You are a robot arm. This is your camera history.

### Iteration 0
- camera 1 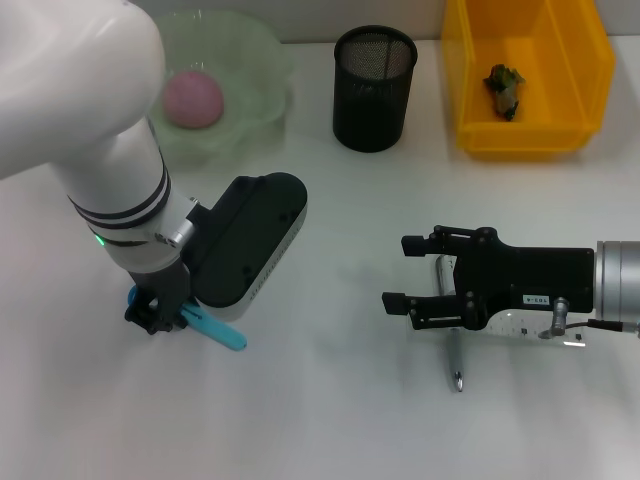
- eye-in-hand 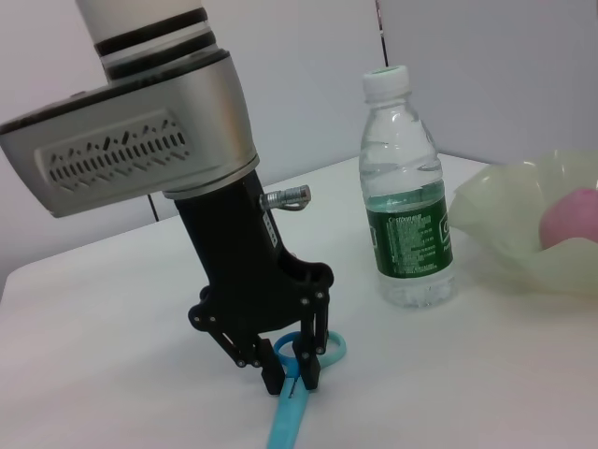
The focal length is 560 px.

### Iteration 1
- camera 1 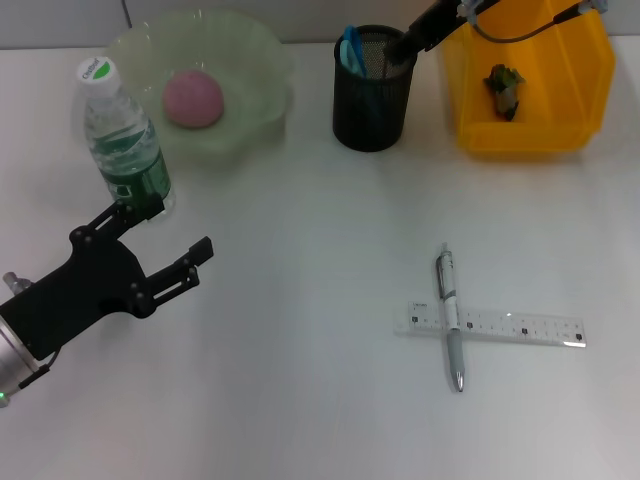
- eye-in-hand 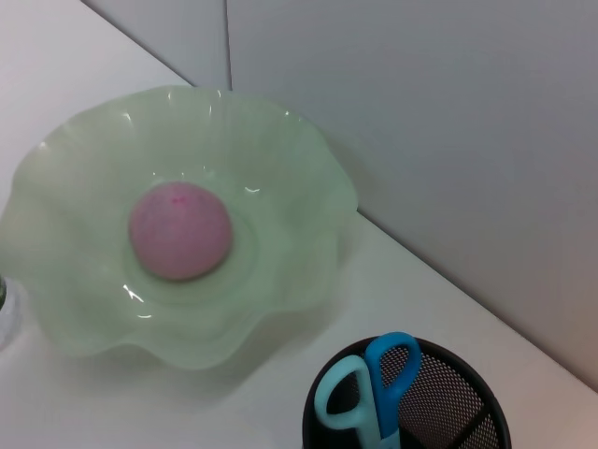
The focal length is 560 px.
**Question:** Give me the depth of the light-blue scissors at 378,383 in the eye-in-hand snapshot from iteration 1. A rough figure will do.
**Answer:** Relative to the camera, the light-blue scissors at 378,383 in the eye-in-hand snapshot from iteration 1 sits at a depth of 9 inches.

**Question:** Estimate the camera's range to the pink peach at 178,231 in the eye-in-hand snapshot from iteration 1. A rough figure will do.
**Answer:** The pink peach at 178,231 in the eye-in-hand snapshot from iteration 1 appears at a camera distance of 14 inches.

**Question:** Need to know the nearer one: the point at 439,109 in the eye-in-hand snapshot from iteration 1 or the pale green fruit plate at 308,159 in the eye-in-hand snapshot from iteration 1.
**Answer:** Depth-wise, of the point at 439,109 in the eye-in-hand snapshot from iteration 1 and the pale green fruit plate at 308,159 in the eye-in-hand snapshot from iteration 1, the nearer is the point at 439,109 in the eye-in-hand snapshot from iteration 1.

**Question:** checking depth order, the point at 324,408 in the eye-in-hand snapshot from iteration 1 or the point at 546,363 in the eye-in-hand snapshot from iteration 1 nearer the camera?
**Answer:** Comparing the point at 324,408 in the eye-in-hand snapshot from iteration 1 and the point at 546,363 in the eye-in-hand snapshot from iteration 1, the smaller distance from the camera belongs to the point at 324,408 in the eye-in-hand snapshot from iteration 1.

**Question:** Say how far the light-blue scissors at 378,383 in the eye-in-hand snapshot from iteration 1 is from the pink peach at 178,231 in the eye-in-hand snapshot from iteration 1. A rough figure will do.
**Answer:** The estimated distance from the pink peach at 178,231 in the eye-in-hand snapshot from iteration 1 to the light-blue scissors at 378,383 in the eye-in-hand snapshot from iteration 1 is 7 inches.

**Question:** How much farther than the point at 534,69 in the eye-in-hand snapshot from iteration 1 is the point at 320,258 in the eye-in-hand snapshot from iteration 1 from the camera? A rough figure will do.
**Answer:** Compared with the point at 534,69 in the eye-in-hand snapshot from iteration 1, the point at 320,258 in the eye-in-hand snapshot from iteration 1 is farther from the lens by 3 inches.

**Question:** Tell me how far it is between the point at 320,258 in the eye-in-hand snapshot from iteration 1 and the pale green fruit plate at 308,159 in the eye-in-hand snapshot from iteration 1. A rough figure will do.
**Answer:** From the point at 320,258 in the eye-in-hand snapshot from iteration 1 to the pale green fruit plate at 308,159 in the eye-in-hand snapshot from iteration 1 it is 3 inches.

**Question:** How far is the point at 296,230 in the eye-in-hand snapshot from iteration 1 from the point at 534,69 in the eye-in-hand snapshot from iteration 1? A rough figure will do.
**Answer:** Going straight from the point at 296,230 in the eye-in-hand snapshot from iteration 1 to the point at 534,69 in the eye-in-hand snapshot from iteration 1 covers 7 inches.

